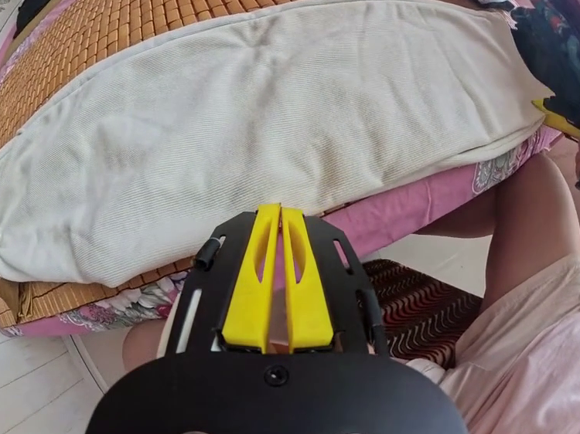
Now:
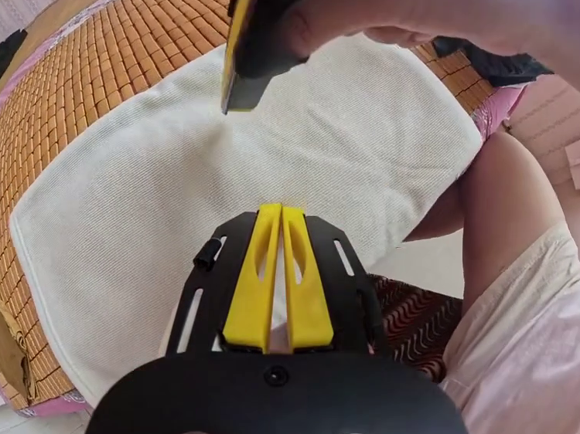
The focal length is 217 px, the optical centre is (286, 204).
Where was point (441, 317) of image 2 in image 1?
[457, 308]
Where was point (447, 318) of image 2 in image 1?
[463, 310]
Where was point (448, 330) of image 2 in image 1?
[459, 324]
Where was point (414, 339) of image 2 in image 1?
[423, 326]
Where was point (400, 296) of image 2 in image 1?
[415, 284]
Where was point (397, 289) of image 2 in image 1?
[413, 277]
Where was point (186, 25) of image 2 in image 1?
out of view
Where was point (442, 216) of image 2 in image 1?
[473, 219]
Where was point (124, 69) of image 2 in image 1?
out of view
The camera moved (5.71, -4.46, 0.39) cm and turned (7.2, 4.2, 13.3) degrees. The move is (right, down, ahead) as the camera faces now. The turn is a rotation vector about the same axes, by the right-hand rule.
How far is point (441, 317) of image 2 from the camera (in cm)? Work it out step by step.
Match in image 1: (457, 308)
Lens distortion: too large to triangulate
Depth ≈ 31.7 cm
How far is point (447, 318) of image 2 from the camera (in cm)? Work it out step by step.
Match in image 1: (463, 310)
Lens distortion: too large to triangulate
Depth ≈ 30.5 cm
